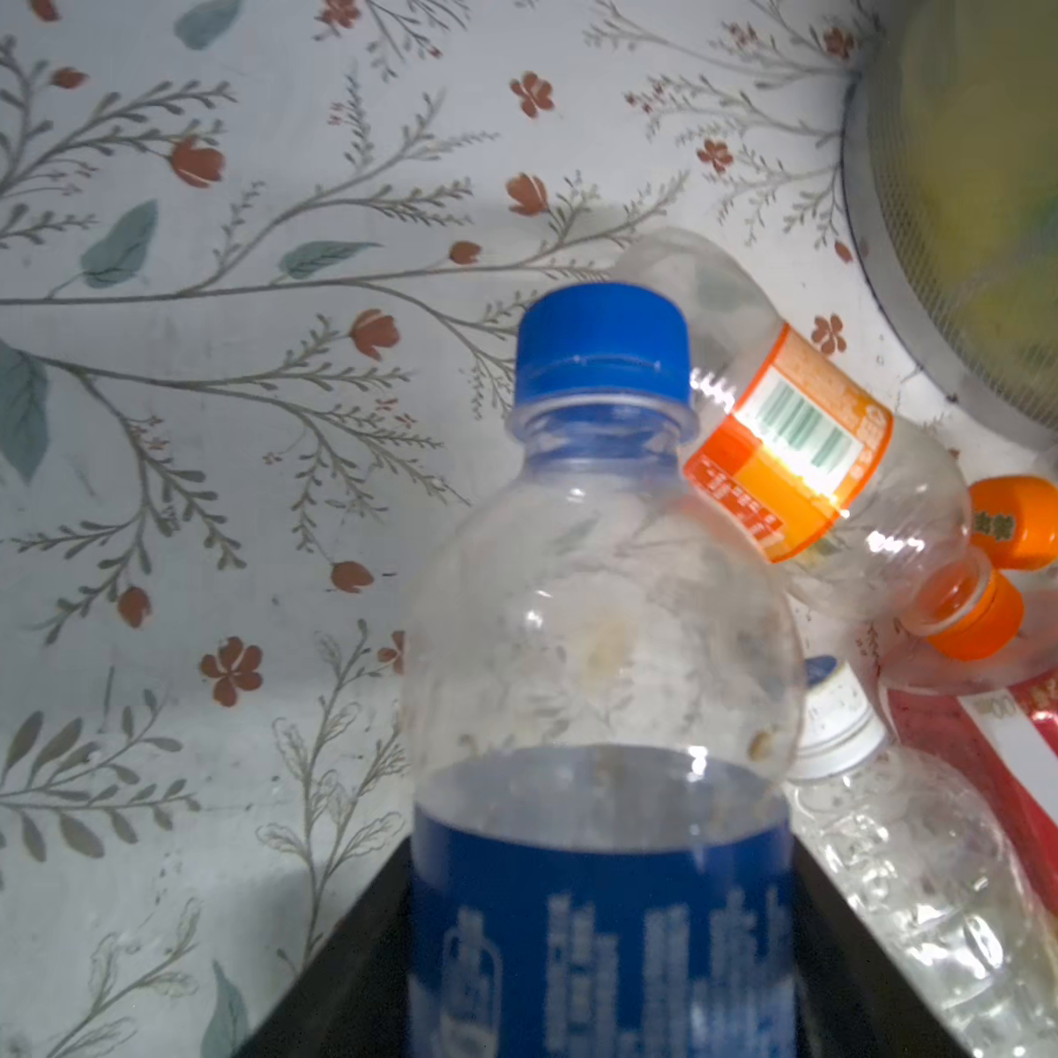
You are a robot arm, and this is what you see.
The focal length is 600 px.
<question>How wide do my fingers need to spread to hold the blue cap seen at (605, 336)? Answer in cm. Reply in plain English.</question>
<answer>From the image, the width of the blue cap seen at (605, 336) is estimated at 1.6 centimeters.</answer>
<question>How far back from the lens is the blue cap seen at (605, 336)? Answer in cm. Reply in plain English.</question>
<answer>The blue cap seen at (605, 336) lies at roughly 8.6 centimeters from the camera.</answer>
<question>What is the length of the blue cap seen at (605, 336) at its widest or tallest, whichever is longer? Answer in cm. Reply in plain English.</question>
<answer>Measured end to end, the blue cap seen at (605, 336) is approximately 2.6 centimeters.</answer>
